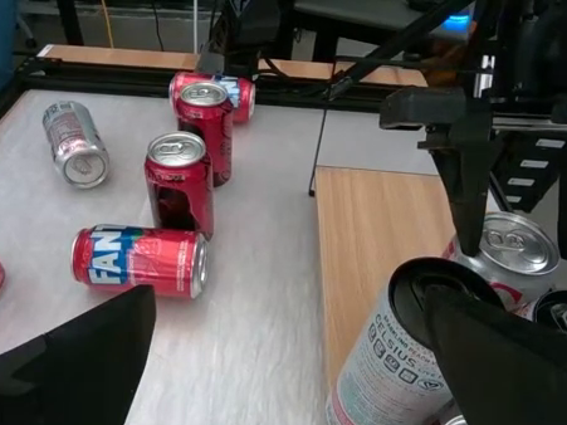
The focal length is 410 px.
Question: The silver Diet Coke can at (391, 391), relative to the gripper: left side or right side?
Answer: right

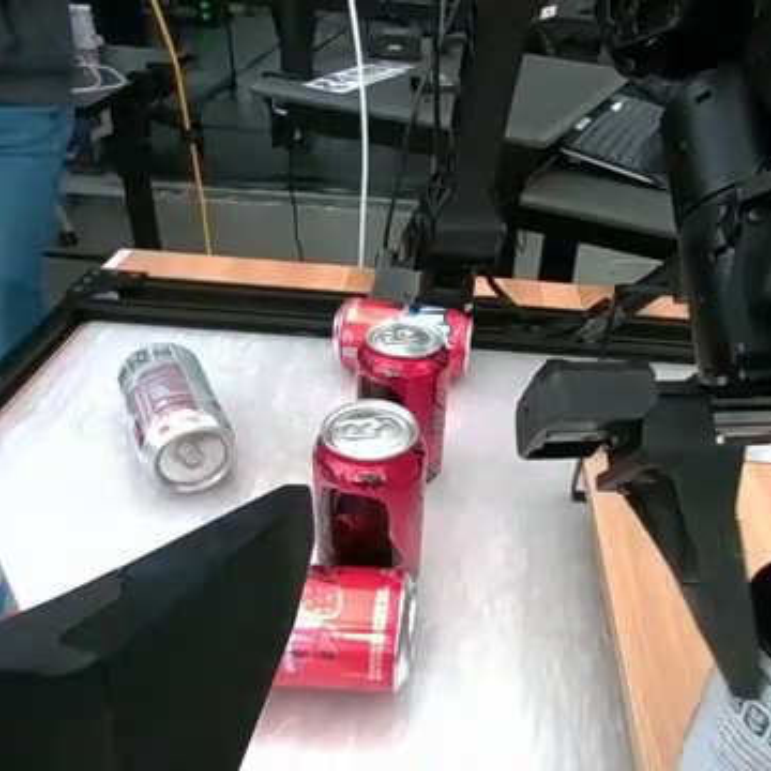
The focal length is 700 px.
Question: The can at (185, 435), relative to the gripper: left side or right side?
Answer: left

